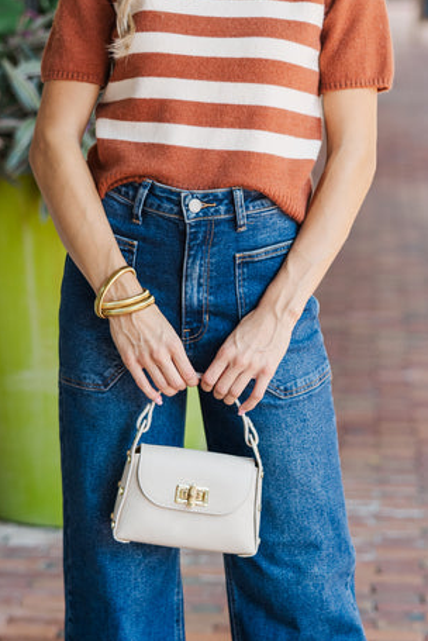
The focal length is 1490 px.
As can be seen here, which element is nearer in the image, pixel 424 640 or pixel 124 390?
pixel 124 390

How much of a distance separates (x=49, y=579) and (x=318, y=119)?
1.88m

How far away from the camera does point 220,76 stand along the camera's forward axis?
198cm

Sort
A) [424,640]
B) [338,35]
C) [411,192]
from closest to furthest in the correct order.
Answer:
[338,35] → [424,640] → [411,192]

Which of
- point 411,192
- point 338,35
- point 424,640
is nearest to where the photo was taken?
point 338,35

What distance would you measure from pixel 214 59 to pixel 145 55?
0.31 feet

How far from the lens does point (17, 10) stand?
3.78m

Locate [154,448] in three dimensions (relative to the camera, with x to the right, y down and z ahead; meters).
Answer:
(-0.08, 0.17, 2.03)

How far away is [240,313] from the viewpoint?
202 centimetres

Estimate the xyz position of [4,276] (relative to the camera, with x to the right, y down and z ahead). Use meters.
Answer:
(-0.53, -0.11, 3.76)

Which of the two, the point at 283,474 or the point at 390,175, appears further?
the point at 390,175

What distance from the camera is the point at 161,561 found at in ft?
7.19

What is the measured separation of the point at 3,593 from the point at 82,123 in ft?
5.65

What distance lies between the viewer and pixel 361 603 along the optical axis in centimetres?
350

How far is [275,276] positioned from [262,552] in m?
0.40

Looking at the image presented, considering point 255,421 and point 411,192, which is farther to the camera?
point 411,192

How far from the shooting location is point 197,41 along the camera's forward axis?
1990 millimetres

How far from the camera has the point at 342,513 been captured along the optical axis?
2.17 m

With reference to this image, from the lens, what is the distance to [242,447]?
2.10 metres

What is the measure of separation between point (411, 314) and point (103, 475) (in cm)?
424

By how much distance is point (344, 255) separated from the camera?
23.9ft

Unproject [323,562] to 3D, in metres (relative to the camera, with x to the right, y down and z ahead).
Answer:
(0.16, 0.35, 2.13)

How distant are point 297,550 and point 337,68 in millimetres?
675
